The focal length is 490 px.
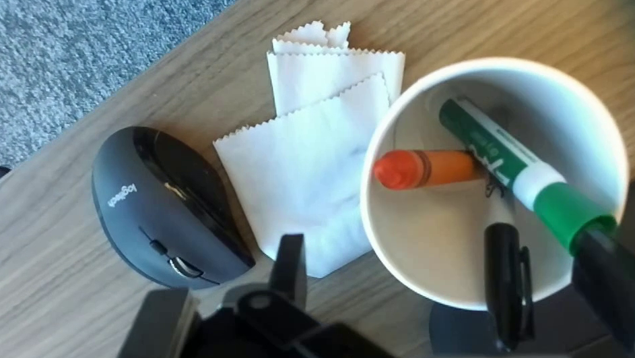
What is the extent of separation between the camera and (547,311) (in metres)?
0.257

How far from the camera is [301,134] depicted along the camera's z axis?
0.275 m

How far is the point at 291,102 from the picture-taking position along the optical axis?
0.273 m

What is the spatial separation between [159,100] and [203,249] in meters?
0.090

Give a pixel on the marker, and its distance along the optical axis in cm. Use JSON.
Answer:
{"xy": [506, 276], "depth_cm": 17.2}

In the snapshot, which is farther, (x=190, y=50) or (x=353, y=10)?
(x=190, y=50)

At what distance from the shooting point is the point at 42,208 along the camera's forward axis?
323 mm

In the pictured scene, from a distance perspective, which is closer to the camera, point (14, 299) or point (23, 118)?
point (14, 299)

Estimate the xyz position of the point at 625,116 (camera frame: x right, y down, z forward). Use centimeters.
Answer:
(16.3, -3.3, 25.3)

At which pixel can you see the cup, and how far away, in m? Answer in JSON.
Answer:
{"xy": [438, 236], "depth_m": 0.214}

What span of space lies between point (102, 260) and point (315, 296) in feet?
0.458

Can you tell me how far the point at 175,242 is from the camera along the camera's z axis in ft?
0.897

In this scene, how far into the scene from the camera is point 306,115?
10.67 inches

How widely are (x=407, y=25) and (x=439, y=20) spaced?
0.017 m

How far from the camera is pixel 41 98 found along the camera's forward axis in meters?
1.122

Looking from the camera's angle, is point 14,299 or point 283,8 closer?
point 283,8

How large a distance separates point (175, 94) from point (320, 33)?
0.091m

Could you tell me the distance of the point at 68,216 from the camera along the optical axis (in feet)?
1.055

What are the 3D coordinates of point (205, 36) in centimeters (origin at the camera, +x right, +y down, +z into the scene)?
(-6.1, -7.8, 28.0)
